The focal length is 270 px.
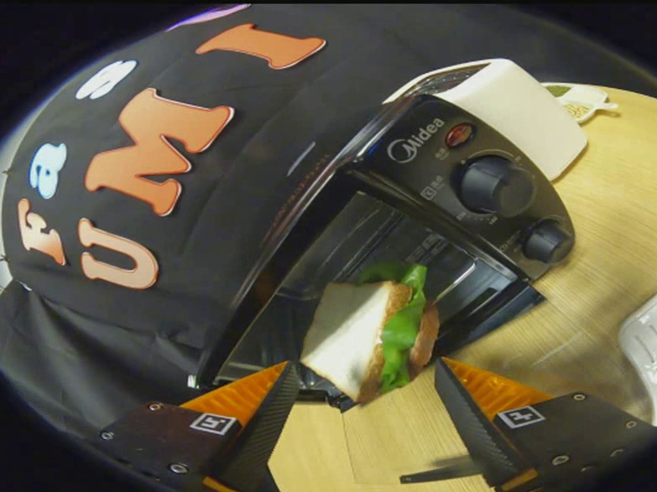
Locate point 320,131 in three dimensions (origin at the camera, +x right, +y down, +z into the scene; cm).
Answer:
(-1.9, -24.1, 46.3)

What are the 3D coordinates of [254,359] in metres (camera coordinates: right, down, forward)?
(-0.095, 0.157, 0.302)

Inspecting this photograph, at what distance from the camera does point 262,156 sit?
480mm

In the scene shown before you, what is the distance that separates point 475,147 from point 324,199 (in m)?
0.08

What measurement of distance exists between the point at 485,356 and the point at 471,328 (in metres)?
0.04

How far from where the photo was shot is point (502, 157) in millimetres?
110

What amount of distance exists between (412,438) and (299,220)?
0.873ft

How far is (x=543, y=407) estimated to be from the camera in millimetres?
57

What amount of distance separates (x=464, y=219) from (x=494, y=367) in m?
0.16

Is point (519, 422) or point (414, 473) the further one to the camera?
point (414, 473)

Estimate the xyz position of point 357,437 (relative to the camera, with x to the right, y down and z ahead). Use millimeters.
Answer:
(28, 281, 269)

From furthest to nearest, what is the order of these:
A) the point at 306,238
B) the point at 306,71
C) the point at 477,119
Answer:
the point at 306,71
the point at 306,238
the point at 477,119

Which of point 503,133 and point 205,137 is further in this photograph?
point 205,137

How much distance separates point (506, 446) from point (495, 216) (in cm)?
12.8

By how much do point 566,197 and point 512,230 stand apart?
5.43 inches

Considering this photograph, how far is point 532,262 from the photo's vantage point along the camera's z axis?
0.501ft

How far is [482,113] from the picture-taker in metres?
0.17

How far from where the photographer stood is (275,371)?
5.06 inches

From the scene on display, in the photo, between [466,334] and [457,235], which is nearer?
[457,235]

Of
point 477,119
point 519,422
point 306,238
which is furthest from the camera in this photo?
point 306,238

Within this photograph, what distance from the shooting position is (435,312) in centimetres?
17.3

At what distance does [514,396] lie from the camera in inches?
2.99

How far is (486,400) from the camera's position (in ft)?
0.26
